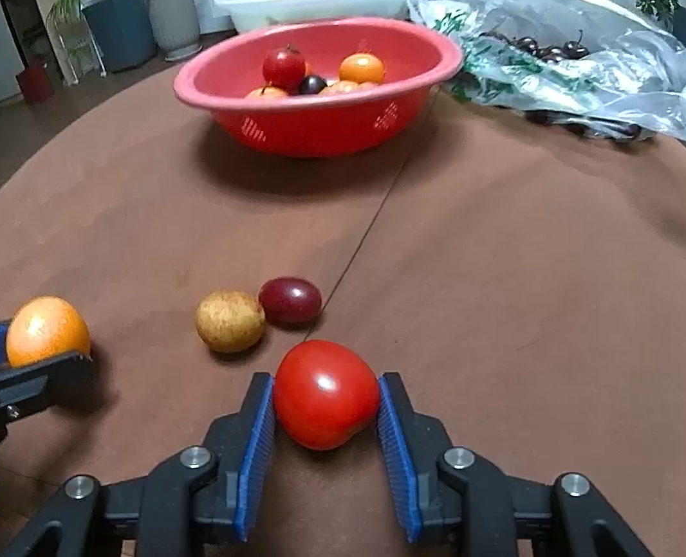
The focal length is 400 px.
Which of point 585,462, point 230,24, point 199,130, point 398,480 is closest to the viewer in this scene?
point 398,480

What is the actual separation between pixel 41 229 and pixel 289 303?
0.222 m

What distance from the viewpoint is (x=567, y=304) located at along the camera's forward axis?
6.26 inches

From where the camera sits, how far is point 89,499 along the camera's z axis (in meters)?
0.058

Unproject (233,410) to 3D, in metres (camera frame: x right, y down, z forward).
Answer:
(-0.041, 0.050, 0.139)

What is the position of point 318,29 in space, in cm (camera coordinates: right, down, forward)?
(-1.9, -21.9, 29.6)

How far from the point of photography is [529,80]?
0.223 m

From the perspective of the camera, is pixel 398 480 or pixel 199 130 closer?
pixel 398 480

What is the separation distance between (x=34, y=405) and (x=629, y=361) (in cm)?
23.6

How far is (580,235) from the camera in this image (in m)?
0.187

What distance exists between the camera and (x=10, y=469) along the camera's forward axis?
4.60 inches

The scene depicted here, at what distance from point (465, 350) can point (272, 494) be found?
91 mm

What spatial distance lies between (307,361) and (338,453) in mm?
42

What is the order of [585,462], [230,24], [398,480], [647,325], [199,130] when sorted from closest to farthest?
[398,480] → [585,462] → [647,325] → [199,130] → [230,24]

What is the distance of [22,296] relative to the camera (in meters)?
0.186

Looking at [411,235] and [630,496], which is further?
[411,235]

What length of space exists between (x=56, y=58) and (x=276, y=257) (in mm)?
3179

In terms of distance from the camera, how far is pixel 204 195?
0.749ft

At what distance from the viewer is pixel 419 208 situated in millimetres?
206

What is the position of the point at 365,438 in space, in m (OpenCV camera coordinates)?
(0.008, 0.056, 0.130)

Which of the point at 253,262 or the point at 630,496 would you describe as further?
the point at 253,262

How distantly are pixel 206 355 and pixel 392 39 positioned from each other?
0.277 metres

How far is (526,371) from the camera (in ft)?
0.463
